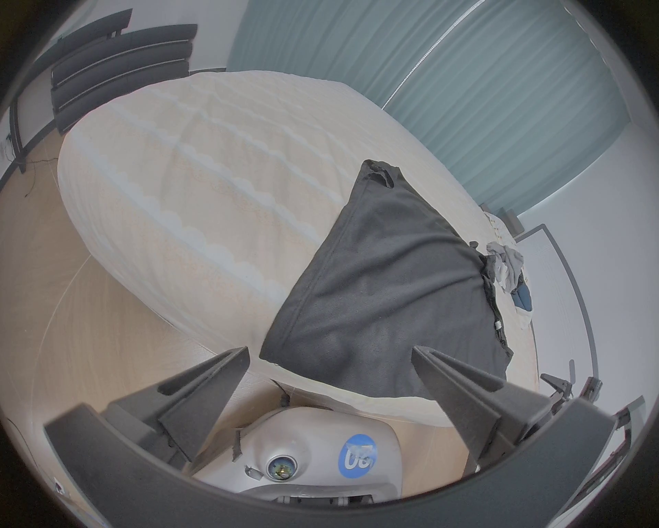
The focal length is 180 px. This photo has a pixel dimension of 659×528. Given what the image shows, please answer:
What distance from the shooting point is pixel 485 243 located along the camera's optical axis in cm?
64.3

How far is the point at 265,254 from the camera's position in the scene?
0.152 metres

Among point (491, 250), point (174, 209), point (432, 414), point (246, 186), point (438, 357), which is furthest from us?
point (491, 250)

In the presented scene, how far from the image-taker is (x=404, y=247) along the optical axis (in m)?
0.248

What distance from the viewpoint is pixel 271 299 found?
0.142 metres

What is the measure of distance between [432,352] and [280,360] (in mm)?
107

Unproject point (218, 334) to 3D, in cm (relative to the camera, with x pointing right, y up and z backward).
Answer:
(-9.4, -6.1, -13.1)

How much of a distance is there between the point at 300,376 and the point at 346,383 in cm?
4.2

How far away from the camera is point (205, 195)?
0.142 meters

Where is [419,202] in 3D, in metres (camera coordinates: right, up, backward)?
(0.203, 0.135, -0.354)

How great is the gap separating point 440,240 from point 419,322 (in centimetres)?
22.1

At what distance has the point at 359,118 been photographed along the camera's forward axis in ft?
1.589

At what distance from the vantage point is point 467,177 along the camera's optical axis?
1267mm

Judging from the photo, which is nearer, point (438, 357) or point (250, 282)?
point (438, 357)

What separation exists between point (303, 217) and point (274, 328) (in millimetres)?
119

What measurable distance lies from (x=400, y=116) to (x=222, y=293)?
172.9 centimetres

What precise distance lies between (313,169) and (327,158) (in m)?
0.050

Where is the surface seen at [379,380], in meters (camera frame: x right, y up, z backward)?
(0.051, -0.116, -0.153)

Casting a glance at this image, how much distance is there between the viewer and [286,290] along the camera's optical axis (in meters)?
0.150

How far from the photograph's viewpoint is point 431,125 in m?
1.096

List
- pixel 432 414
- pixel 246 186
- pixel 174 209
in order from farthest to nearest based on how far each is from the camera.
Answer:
pixel 432 414 > pixel 246 186 > pixel 174 209

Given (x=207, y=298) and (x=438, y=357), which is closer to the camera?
(x=438, y=357)

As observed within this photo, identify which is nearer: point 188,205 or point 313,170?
point 188,205
